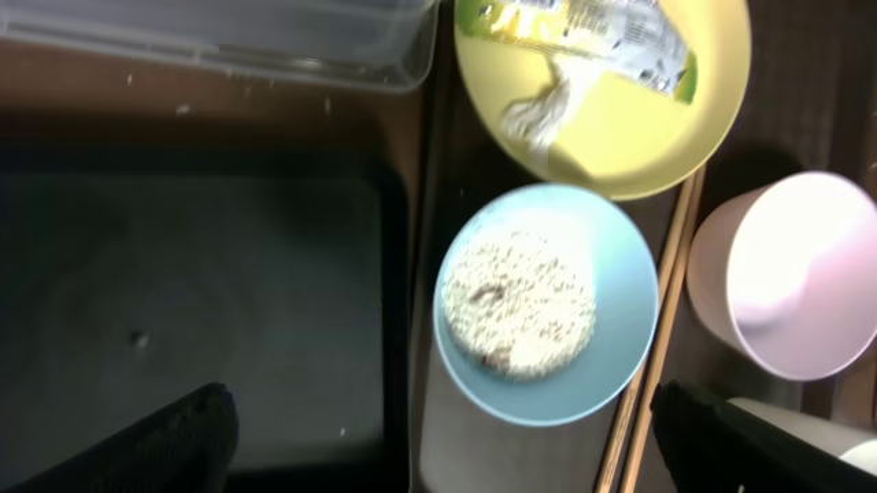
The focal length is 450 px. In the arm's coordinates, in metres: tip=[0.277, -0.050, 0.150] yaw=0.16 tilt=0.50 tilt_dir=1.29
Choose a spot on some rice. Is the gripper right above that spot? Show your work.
Rice: pixel (518, 280)
Going straight down, the gripper lands at: (376, 304)
Gap right in the picture ~ 0.082 m
Gap up in the picture ~ 0.013 m
Picture right, in the arm's axes = (cos(yaw), sin(yaw)) = (cos(0.16), sin(0.16)) = (0.987, 0.159)
Picture up, in the arm's axes = (-sin(yaw), cos(yaw)) = (-0.159, 0.987)
Move = gap right * picture right + gap up * picture up = 0.082 * (0.987, 0.159) + 0.013 * (-0.159, 0.987) = (0.079, 0.026) m
New position = tip + move = (0.277, -0.050) + (0.079, 0.026) = (0.356, -0.024) m
Distance to move = sqrt(0.079**2 + 0.026**2) = 0.083 m
Lined up (within 0.02 m)? 0.083 >= 0.02, so no
